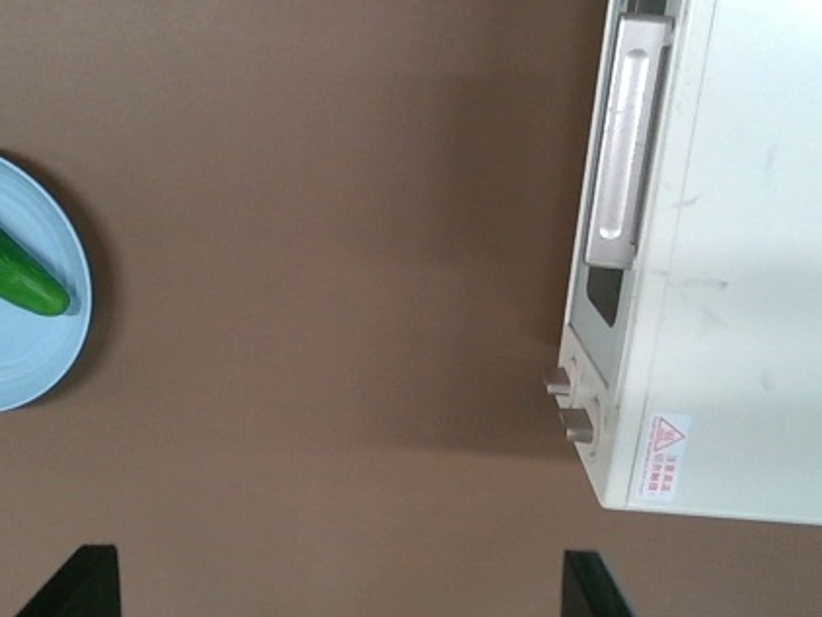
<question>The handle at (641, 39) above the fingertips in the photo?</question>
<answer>Yes.</answer>
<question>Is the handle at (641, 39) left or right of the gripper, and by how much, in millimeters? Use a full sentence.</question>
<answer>Taken left-right from the claw, the handle at (641, 39) is located 131 mm right.</answer>
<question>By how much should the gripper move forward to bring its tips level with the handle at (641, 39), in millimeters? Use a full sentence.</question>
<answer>Projected onto the approach axis, the distance from the fingertips to the handle at (641, 39) comes to 250 mm.</answer>
